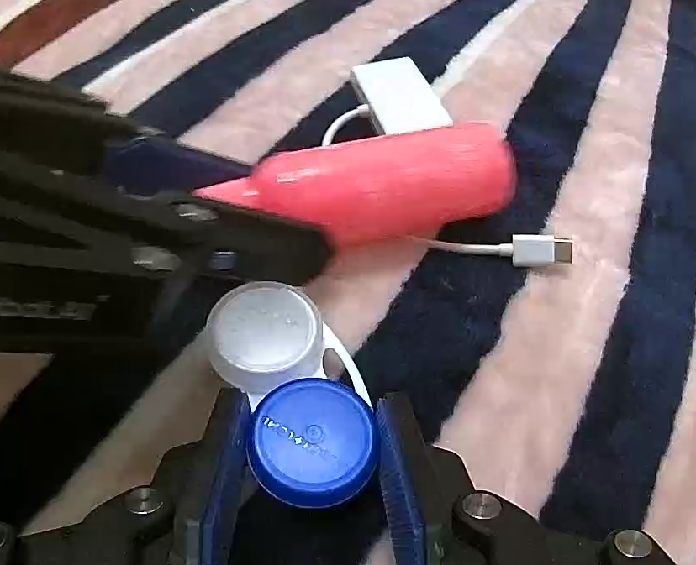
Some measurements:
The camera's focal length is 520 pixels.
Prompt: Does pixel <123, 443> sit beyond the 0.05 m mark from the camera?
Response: Yes.

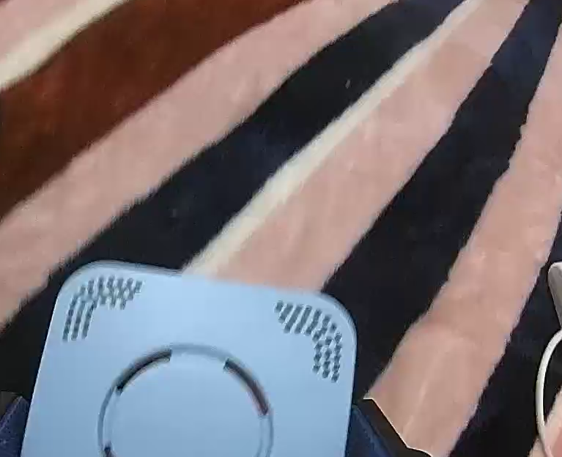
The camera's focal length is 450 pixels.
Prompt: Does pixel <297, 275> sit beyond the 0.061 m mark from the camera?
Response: Yes.

